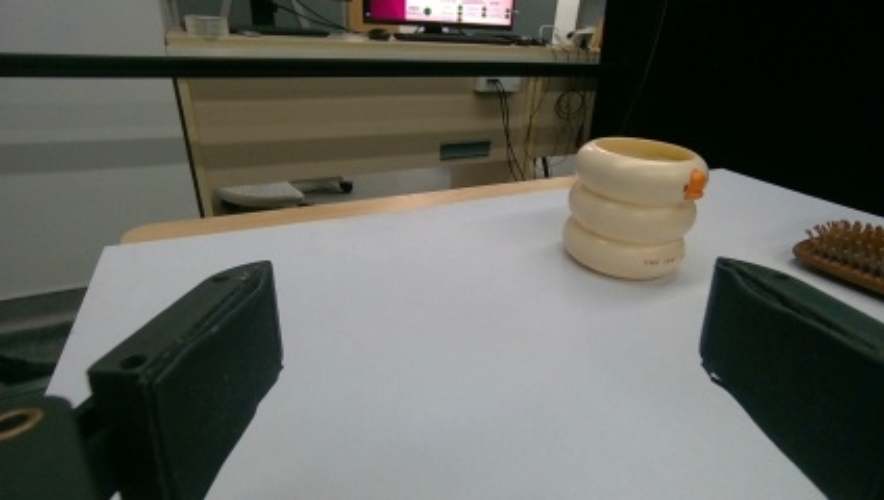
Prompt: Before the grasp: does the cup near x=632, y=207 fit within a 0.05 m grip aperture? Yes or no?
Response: No.

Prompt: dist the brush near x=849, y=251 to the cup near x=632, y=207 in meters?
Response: Roughly 0.206 m in a straight line.

